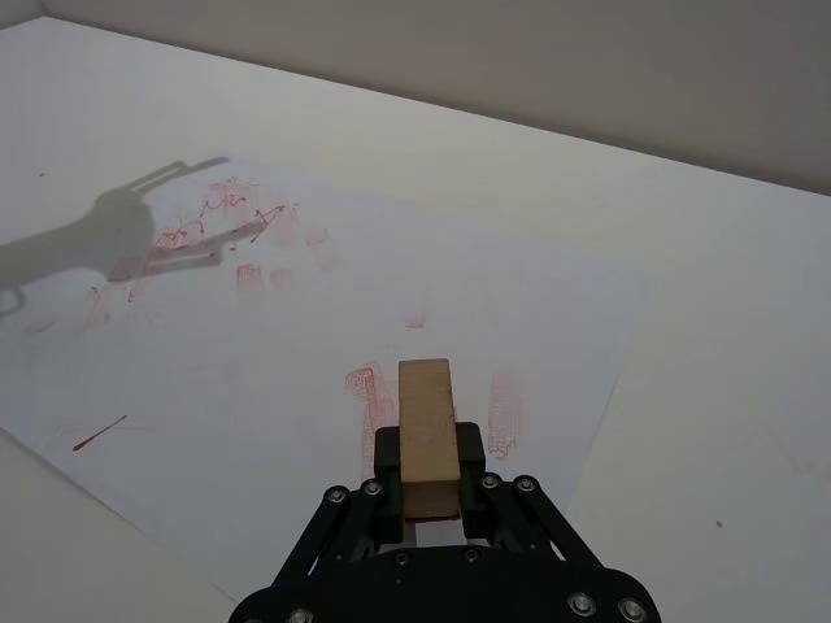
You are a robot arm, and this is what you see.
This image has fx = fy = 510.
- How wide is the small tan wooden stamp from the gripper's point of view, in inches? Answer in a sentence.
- My estimate is 0.7 inches.
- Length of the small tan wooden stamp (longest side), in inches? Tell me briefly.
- 2.0 inches or so.
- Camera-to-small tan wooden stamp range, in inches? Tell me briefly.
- 6.5 inches or so.
